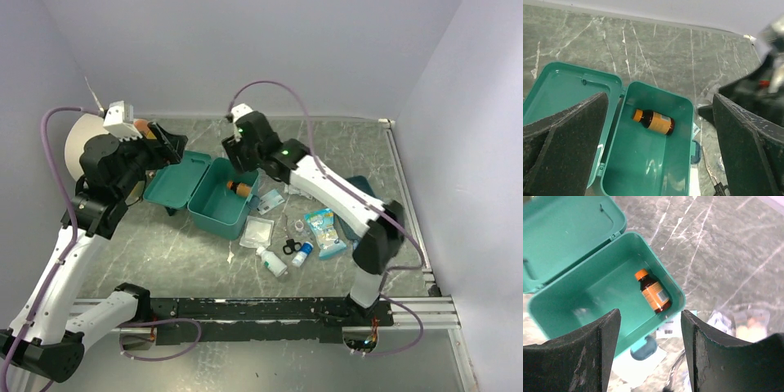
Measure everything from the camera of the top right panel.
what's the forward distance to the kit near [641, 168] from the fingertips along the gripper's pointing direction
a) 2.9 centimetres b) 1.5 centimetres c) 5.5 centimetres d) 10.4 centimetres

c

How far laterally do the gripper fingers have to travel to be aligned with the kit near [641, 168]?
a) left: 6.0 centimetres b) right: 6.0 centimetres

a

